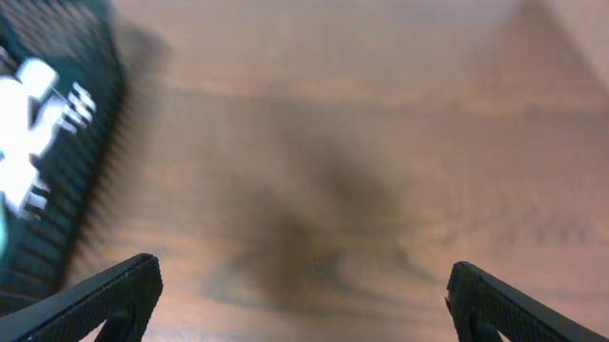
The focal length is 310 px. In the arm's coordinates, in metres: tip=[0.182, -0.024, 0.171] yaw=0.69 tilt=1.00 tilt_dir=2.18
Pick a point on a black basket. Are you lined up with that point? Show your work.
Black basket: at (55, 29)
Where the gripper would land, going straight down: (274, 333)
Gap right in the picture ≈ -0.236 m
Gap up in the picture ≈ 0.259 m
Picture right, in the arm's axes = (cos(yaw), sin(yaw)) = (cos(0.69), sin(0.69)) = (0.771, 0.637)
Picture up, in the arm's axes = (-sin(yaw), cos(yaw)) = (-0.637, 0.771)
Move = gap right × picture right + gap up × picture up = -0.236 × (0.771, 0.637) + 0.259 × (-0.637, 0.771) = (-0.347, 0.049) m
Goal = tip + move = (0.182, -0.024) + (-0.347, 0.049) = (-0.165, 0.025) m
Length of the move = √((-0.347)² + 0.049²) = 0.350 m
Lined up (within 0.02 m)? 0.350 ≥ 0.02, so no
